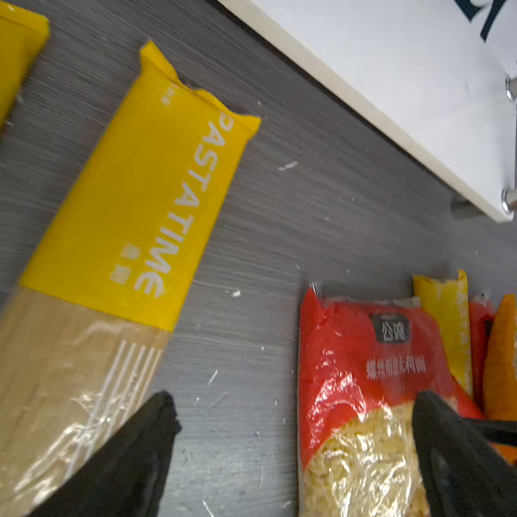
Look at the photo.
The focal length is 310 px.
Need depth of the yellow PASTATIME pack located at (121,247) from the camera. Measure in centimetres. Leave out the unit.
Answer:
17.3
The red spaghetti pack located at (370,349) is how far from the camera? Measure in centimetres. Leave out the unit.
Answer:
25.5
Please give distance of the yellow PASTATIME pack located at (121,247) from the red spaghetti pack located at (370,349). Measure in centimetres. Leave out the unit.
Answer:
19.8
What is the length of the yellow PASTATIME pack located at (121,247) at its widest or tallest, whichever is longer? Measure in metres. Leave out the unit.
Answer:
0.146
